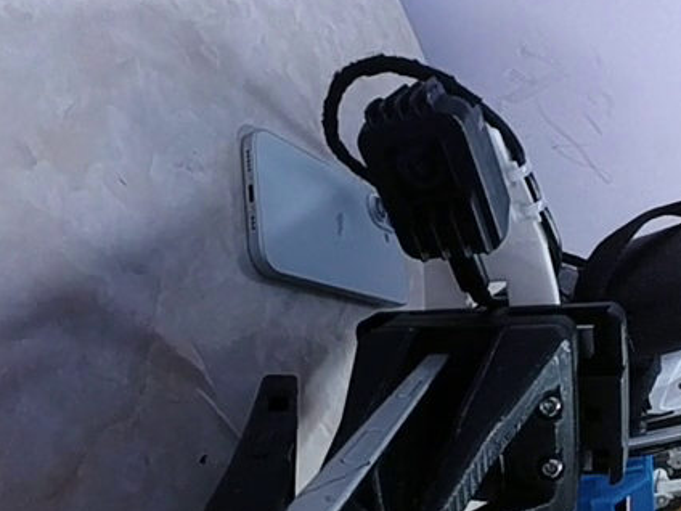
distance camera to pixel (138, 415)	167 mm
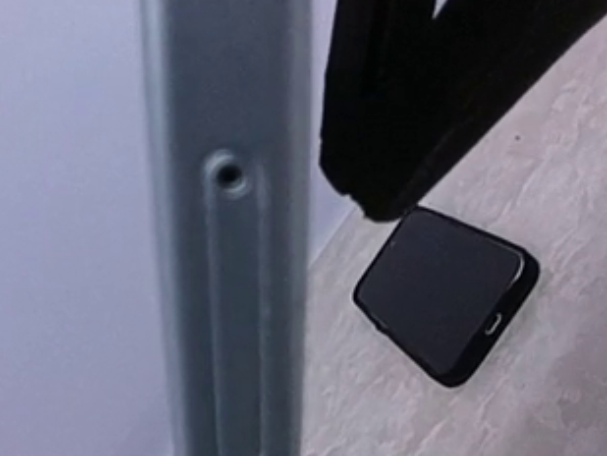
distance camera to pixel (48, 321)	590 mm
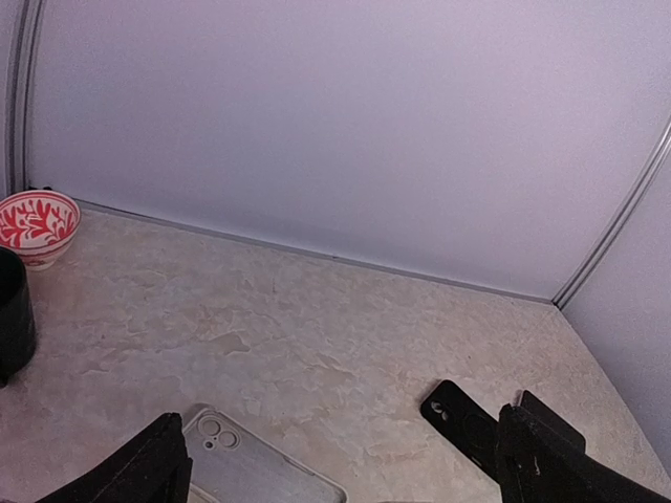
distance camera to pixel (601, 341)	733 mm
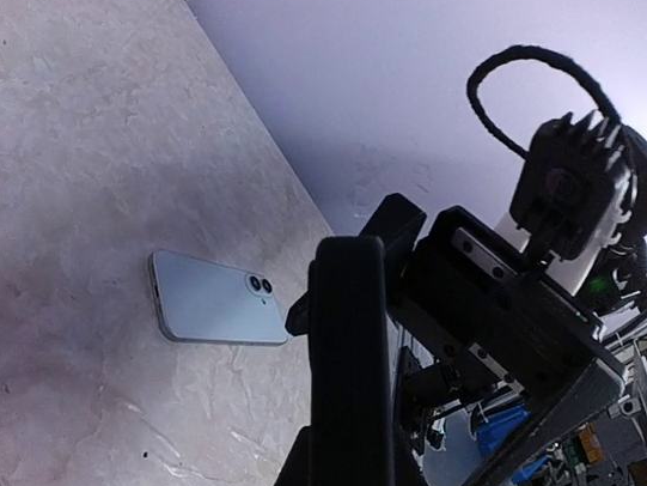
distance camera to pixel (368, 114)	680 mm
